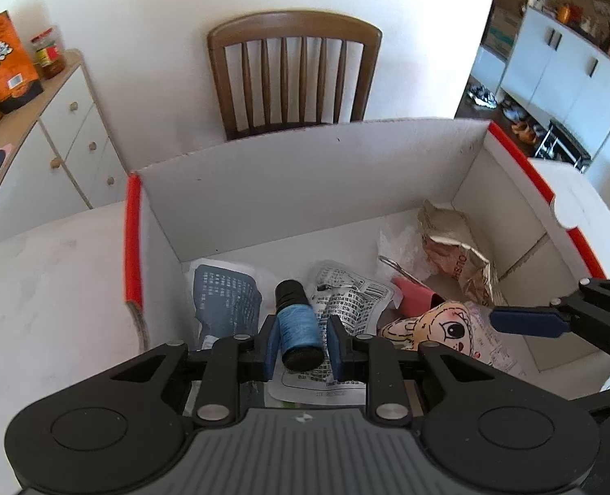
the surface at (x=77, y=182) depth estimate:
55 cm
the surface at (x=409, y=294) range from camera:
20 cm
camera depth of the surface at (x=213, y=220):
21 cm
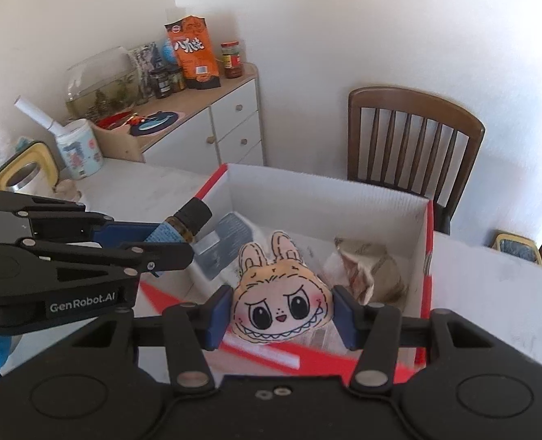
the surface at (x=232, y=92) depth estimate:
93 cm
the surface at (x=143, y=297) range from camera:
38 cm
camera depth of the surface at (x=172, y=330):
7 cm
